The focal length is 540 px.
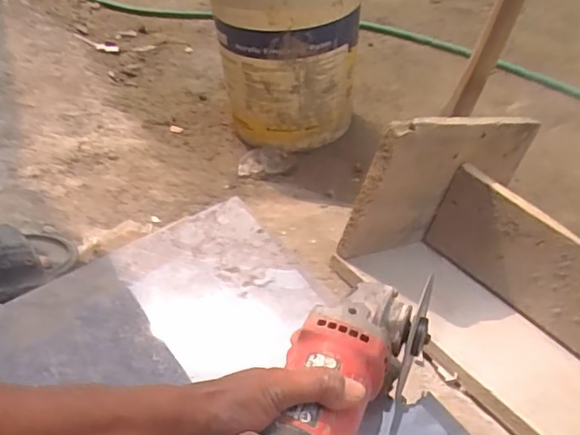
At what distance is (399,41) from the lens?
5.076ft

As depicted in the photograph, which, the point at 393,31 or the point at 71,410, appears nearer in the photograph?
the point at 71,410

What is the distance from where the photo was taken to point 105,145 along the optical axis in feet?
3.336

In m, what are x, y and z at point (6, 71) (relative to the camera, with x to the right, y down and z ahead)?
(-0.656, -0.339, 1.202)

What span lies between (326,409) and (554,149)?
38.00 inches

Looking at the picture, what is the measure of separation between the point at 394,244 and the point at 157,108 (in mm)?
777

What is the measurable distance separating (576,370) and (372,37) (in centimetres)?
116.5

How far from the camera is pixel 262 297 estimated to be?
0.515 meters

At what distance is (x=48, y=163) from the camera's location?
93.1 cm

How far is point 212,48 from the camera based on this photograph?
1544 mm

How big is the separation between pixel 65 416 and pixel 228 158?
2.852 feet

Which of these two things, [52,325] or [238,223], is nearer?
[52,325]

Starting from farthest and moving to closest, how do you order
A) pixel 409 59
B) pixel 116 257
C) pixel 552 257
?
pixel 409 59 → pixel 552 257 → pixel 116 257

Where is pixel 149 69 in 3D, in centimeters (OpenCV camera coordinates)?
(-38.2, -40.3, 143.7)

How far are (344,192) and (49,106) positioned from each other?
26.00 inches

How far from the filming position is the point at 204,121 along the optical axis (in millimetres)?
1239

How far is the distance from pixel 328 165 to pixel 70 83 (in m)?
0.640

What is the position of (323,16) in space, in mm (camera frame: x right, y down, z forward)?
(59, -354, 944)

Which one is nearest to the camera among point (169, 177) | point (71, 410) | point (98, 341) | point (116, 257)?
point (71, 410)

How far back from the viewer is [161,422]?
31.3cm

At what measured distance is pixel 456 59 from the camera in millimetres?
1442

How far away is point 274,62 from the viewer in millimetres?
993

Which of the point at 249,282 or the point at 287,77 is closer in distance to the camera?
the point at 249,282
